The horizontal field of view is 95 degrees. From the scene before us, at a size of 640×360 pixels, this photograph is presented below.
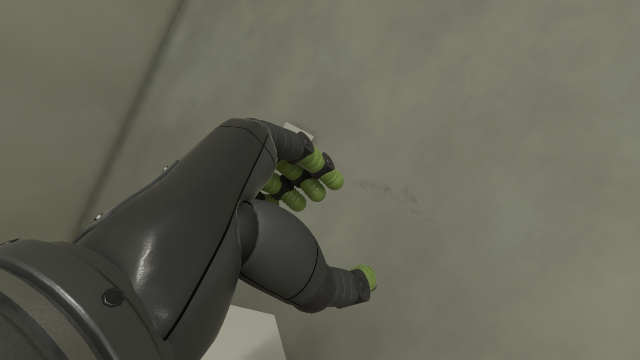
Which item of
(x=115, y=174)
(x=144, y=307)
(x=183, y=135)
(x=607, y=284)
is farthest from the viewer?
(x=115, y=174)

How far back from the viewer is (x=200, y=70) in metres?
0.904

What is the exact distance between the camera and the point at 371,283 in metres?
0.165

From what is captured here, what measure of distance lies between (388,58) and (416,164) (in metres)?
0.257

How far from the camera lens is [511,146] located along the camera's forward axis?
0.564 metres

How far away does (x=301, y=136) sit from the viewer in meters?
0.179

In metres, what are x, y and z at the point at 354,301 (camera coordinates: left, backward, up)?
(-0.017, -0.143, -0.059)

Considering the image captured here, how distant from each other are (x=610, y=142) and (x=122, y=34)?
1.208 meters

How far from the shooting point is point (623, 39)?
0.517 m

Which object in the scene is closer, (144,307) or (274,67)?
(144,307)

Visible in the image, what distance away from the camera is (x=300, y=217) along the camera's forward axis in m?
0.720

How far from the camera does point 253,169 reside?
0.113 meters

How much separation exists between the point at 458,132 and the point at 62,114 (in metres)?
1.061

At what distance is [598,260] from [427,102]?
0.410 meters

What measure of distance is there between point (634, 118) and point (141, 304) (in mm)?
732

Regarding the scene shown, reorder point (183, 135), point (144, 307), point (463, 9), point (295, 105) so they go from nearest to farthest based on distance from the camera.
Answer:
point (144, 307) → point (463, 9) → point (295, 105) → point (183, 135)

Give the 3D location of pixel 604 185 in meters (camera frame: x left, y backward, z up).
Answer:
(-0.489, -0.505, -0.009)

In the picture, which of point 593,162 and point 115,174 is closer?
point 593,162

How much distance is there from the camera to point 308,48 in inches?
30.05

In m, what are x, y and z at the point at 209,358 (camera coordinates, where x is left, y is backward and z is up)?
(0.148, -0.394, -0.239)

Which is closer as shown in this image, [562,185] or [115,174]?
[562,185]

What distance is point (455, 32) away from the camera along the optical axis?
627 mm

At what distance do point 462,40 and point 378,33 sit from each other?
18.6 cm
